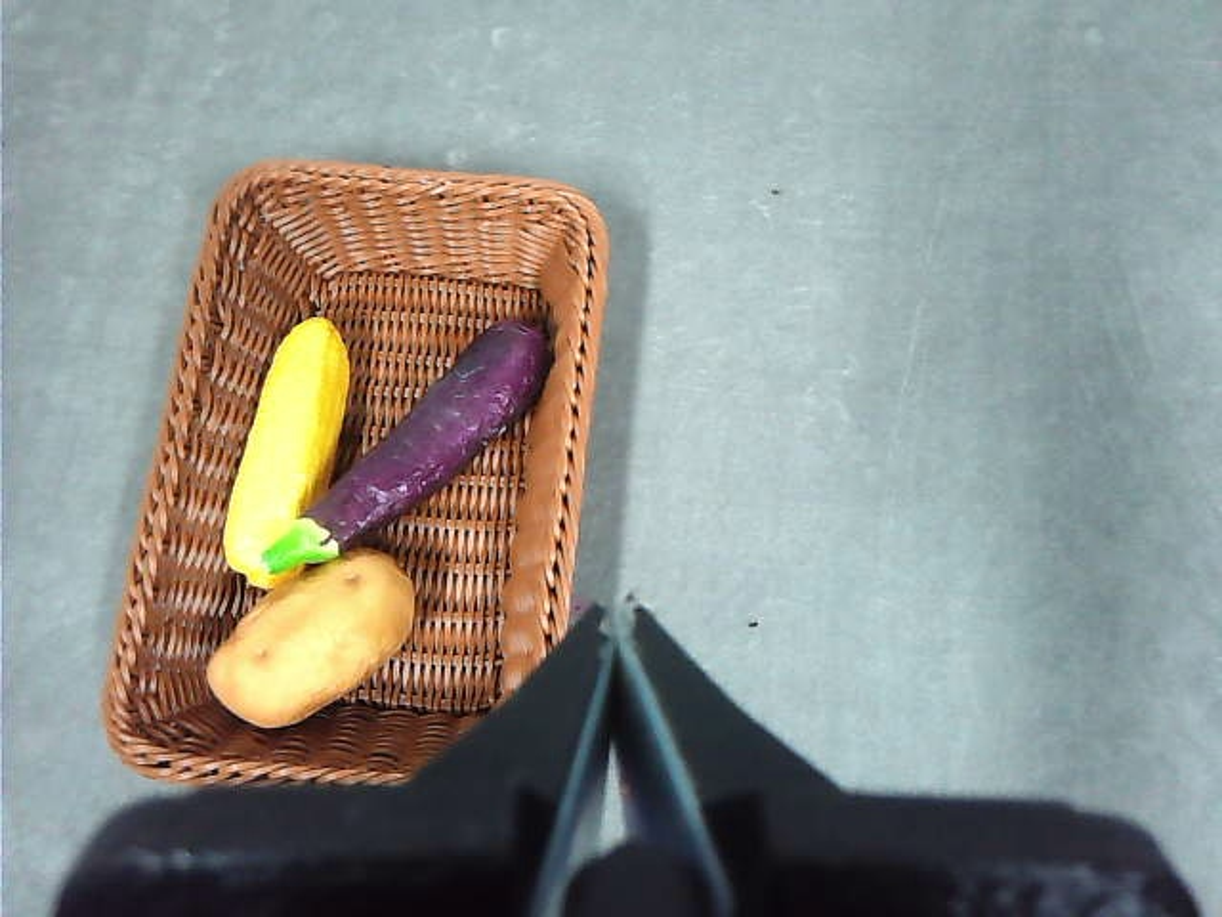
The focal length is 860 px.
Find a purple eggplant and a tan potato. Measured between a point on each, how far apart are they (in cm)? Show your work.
Purple eggplant: pixel (430, 438), depth ≈ 39.5 cm
Tan potato: pixel (312, 639), depth ≈ 36.2 cm
Offset across the image ≈ 9.4 cm
Depth offset = 39.5 − 36.2 = 3.3 cm
Straight-line distance = √(offset across the image² + depth offset²) = √(9.4² + 3.3²) = 10.0 cm
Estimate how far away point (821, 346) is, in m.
0.47
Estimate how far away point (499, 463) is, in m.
0.44
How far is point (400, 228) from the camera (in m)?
0.44
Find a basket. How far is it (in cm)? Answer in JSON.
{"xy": [564, 287], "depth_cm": 42.9}
